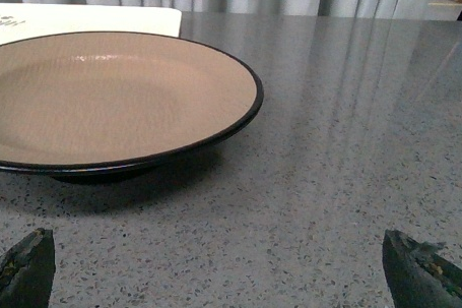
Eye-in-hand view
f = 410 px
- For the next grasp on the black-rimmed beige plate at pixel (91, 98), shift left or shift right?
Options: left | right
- left
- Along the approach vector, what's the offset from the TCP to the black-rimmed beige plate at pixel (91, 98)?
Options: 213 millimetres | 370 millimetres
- 213 millimetres
